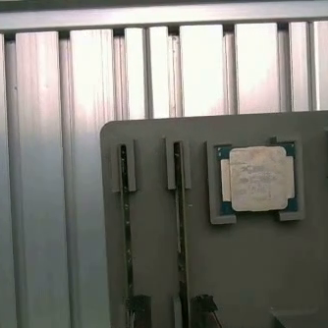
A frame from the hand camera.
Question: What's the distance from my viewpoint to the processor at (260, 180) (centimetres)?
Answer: 26.3

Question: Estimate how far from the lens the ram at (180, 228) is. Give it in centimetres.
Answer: 26.0

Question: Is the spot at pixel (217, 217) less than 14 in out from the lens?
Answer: Yep.

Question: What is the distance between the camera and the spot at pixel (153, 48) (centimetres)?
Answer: 28.5

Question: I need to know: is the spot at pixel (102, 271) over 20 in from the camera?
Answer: Nope.

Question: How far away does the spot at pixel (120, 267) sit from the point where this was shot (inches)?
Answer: 10.7

